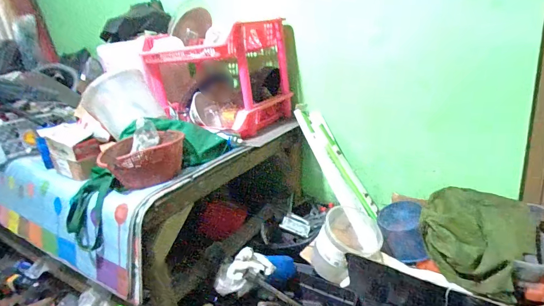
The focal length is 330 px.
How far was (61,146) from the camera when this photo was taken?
90.0 centimetres

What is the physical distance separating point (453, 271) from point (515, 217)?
24.5 cm

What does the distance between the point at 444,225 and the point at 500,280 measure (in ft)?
0.576

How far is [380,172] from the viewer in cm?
113.6

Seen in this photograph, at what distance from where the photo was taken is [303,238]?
112.8cm

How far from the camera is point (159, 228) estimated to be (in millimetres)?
776

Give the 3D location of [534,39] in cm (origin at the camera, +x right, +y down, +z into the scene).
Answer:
(64.3, -27.8, 80.6)

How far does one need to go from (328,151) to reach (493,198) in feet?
1.639

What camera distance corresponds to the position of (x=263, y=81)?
43.78 inches

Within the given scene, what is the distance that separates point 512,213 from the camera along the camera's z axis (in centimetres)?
89.8

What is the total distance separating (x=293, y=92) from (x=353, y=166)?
13.43 inches

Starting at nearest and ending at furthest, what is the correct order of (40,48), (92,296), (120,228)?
(120,228) < (92,296) < (40,48)

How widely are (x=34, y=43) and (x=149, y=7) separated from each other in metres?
0.983

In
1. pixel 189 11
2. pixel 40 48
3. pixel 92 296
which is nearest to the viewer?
pixel 92 296

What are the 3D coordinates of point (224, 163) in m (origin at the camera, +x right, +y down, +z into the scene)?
(-0.137, 0.031, 0.951)

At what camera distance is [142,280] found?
2.477 feet

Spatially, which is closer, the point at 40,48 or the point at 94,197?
the point at 94,197

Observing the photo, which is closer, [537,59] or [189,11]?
[537,59]

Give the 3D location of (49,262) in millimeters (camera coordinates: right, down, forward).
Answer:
(-823, 404, 1215)

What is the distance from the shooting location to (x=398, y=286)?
0.843m

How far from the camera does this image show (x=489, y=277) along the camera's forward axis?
32.37 inches

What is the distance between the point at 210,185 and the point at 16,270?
1085 mm
